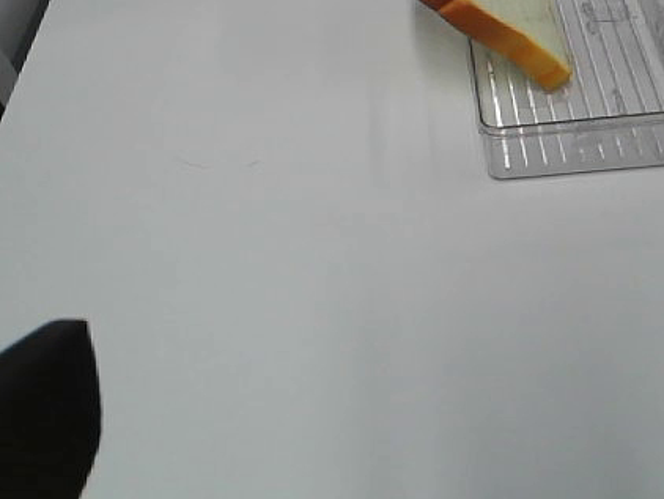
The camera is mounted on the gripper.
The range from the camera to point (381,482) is 14.0 inches.
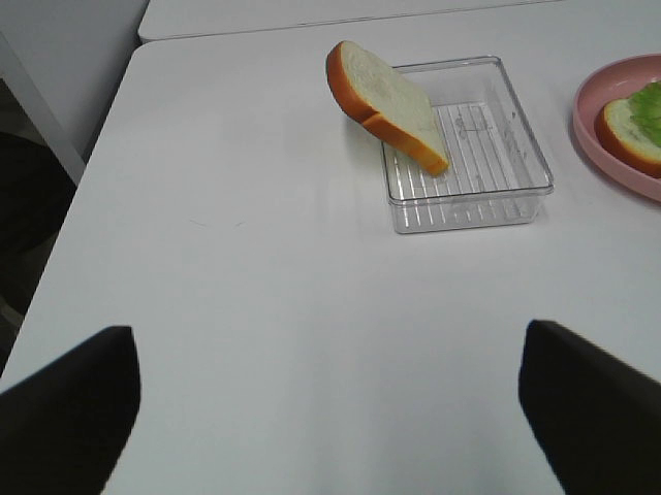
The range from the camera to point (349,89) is 16.7 inches.
